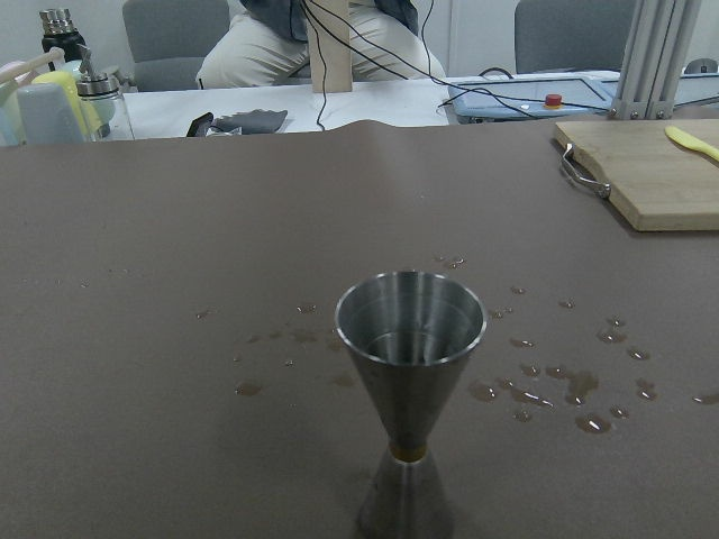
### Estimate the true distance between point column 112, row 350 and point column 62, row 20. A rough figure will do.
85 cm

### i need the depth for point column 646, row 427
A rough figure will do.
27 cm

### Estimate the distance from the camera to point column 483, row 143. A rough figure will do.
62 cm

### Is point column 57, row 378 nearer the camera than point column 62, row 20, or is it the reverse?
point column 57, row 378

### At what distance from the camera does point column 554, row 247 appear? A rough figure will do.
42 cm

